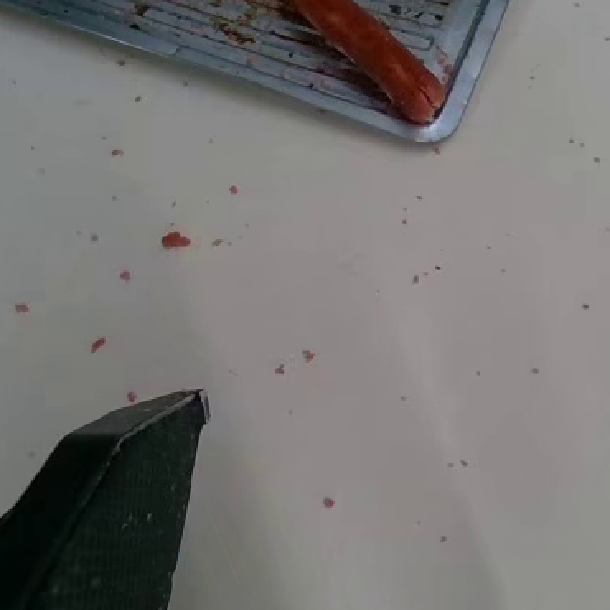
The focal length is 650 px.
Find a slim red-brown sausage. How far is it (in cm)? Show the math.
Position in the image: (338, 17)
Edges: (341, 50), (374, 17)
Size in the image = sqrt((374 - 341)^2 + (50 - 17)^2) = 47 px
Real size ≈ 1.8 cm
Depth = focal length * real size / size in the image = 650 * 1.8 / 47 = 24.9 cm
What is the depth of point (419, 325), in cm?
22.3
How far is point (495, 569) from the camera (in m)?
0.195
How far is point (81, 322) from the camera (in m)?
0.220
